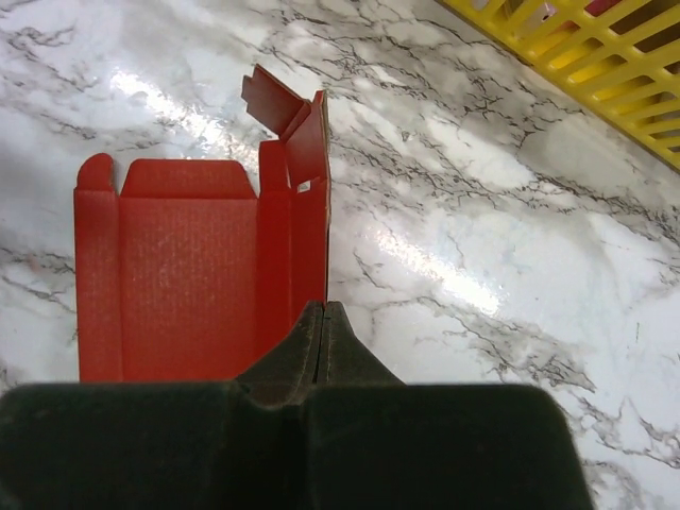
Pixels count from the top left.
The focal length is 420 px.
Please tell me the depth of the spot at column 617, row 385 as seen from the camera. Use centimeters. 27.5 centimeters
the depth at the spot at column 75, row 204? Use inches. 9.3 inches
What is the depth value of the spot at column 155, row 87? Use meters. 0.239 meters
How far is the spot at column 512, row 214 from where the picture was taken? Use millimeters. 263 millimeters
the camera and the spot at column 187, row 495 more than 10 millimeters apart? yes
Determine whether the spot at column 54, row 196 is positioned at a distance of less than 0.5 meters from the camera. yes
